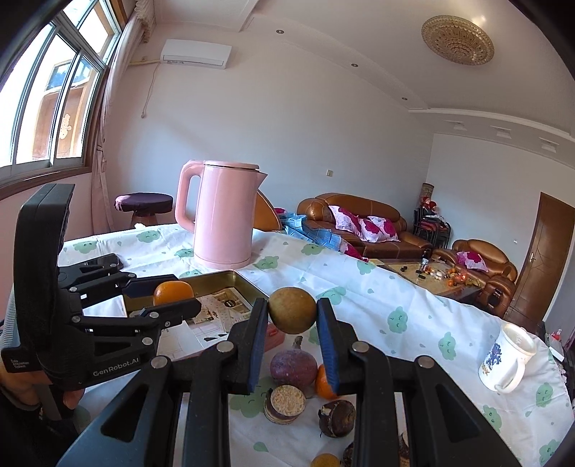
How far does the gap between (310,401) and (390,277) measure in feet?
1.06

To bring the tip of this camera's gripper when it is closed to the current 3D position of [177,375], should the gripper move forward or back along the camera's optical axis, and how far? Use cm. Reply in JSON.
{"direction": "back", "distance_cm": 6.7}

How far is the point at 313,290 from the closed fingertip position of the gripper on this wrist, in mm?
328

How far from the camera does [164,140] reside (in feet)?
6.27

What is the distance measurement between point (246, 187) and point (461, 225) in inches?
171.30

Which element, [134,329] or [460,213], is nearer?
[134,329]

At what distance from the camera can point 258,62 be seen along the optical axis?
1.96 m

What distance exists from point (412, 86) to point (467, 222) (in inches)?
102.01

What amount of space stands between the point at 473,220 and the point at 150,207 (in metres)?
4.82

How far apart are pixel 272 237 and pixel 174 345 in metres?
0.39

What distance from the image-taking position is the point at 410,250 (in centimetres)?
277.3

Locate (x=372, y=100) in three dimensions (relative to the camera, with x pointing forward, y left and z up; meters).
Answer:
(2.777, -1.318, 2.362)

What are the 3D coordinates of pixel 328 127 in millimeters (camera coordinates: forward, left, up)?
(2682, -529, 1652)

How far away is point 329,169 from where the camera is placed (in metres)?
2.92

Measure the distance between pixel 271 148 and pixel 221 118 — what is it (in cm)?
71.4

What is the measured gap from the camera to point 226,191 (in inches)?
16.48

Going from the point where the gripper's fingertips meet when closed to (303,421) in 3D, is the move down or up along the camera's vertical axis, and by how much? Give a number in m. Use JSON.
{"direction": "down", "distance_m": 0.141}

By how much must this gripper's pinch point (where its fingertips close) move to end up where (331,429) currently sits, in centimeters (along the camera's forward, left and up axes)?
(2.0, -3.7, -13.0)

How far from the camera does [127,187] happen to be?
189.4cm

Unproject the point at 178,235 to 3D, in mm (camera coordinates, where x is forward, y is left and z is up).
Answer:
(534, 298, 31)

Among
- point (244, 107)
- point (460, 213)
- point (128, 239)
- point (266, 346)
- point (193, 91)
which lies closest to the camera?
point (266, 346)

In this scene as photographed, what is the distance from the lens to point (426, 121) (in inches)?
127.07

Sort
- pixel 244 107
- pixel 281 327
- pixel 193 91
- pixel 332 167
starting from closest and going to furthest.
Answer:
1. pixel 281 327
2. pixel 193 91
3. pixel 244 107
4. pixel 332 167

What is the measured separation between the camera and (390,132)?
10.268 ft

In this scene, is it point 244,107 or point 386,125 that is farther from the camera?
point 386,125

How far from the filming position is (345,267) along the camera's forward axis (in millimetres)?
477

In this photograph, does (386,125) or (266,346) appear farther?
(386,125)
